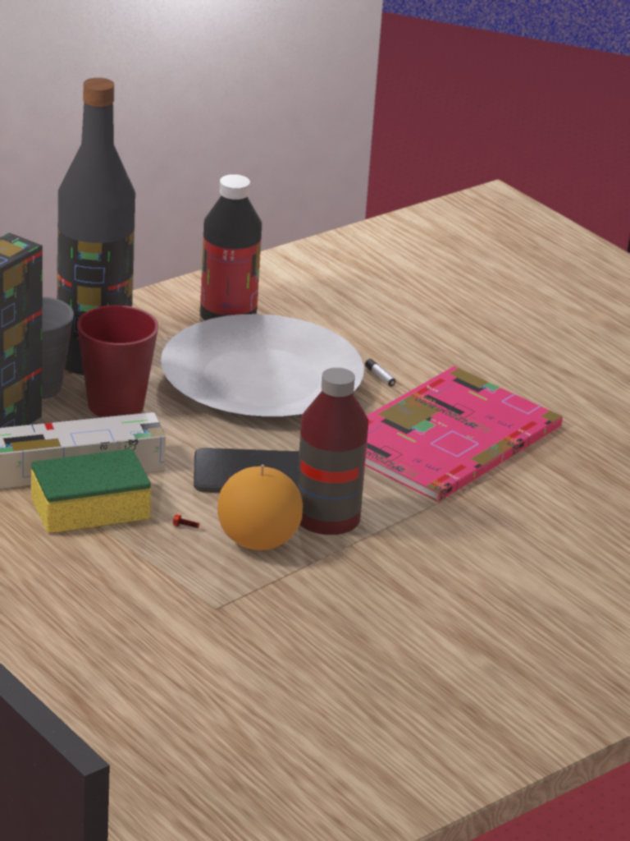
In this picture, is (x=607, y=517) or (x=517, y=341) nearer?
(x=607, y=517)

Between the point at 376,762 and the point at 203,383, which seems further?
the point at 203,383

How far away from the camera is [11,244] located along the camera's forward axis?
2.338 meters

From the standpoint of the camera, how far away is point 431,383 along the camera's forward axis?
252.0 centimetres

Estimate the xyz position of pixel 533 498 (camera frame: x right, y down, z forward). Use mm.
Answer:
(207, 74, 2370)

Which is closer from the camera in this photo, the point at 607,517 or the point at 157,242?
the point at 607,517

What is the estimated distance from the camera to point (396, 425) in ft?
8.025

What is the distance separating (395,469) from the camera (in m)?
2.378

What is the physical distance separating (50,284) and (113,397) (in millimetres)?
535

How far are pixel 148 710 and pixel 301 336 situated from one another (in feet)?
2.064

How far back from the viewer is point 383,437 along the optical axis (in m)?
2.426

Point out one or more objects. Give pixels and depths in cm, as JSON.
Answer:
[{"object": "plate", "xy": [256, 363], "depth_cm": 254.7}, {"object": "bolt", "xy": [184, 521], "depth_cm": 228.4}]

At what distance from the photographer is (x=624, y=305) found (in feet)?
8.904

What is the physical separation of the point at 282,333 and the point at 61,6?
1.552 ft

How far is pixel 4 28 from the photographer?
2.723 m

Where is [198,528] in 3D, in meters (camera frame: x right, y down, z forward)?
(-0.107, 0.098, 2.283)

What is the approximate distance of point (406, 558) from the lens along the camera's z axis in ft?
7.449

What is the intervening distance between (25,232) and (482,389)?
2.102 ft
